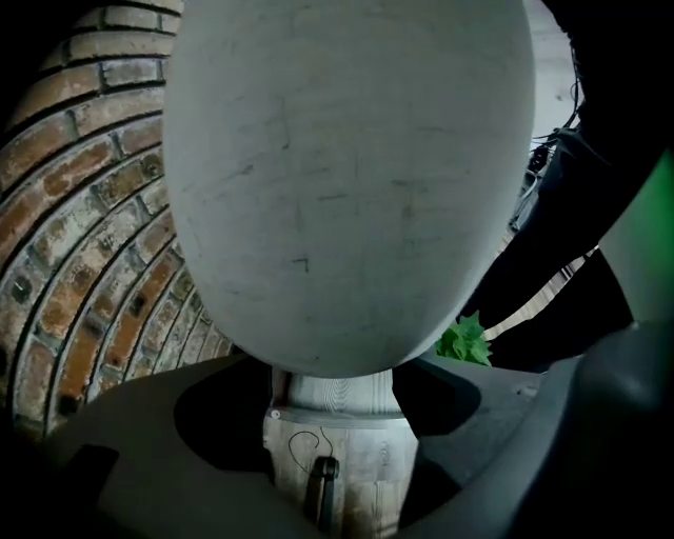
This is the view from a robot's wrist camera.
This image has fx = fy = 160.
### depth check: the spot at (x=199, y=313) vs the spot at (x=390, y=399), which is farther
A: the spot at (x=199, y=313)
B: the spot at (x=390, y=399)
A

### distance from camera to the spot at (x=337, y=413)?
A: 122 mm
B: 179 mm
B

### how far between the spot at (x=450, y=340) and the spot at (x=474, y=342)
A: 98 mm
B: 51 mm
B

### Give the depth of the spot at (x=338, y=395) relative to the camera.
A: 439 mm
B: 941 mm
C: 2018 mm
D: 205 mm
D

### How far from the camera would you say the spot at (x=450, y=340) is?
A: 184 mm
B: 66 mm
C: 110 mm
A

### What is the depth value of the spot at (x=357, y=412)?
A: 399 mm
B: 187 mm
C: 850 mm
B

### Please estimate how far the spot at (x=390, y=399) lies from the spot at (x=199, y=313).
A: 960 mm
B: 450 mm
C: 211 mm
B

